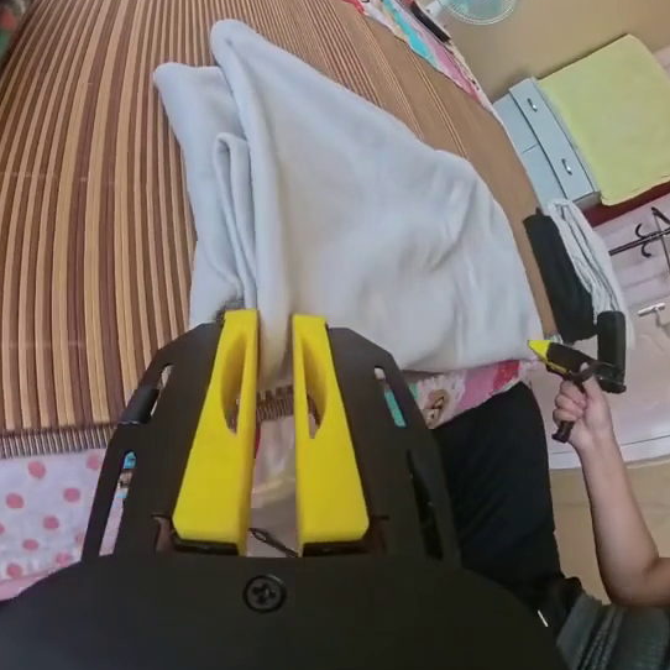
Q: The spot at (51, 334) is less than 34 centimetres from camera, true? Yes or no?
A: yes
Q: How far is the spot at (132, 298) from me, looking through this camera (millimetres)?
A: Around 177 millimetres.
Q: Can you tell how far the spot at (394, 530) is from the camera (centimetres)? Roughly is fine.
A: Roughly 6 centimetres.
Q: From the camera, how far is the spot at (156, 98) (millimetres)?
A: Maybe 218 millimetres.
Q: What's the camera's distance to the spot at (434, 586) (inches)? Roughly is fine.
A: About 2 inches.
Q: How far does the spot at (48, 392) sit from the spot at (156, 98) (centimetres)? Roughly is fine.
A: Close to 24 centimetres.
